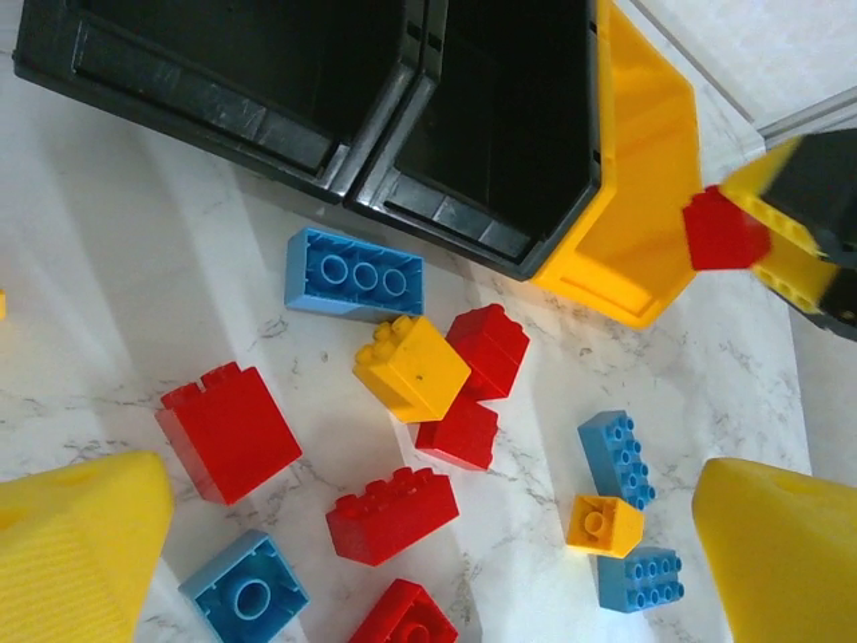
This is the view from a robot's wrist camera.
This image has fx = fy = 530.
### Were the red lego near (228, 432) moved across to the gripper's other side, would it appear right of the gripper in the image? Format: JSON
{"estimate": "yes"}

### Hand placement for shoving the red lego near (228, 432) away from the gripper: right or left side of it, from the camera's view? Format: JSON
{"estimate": "right"}

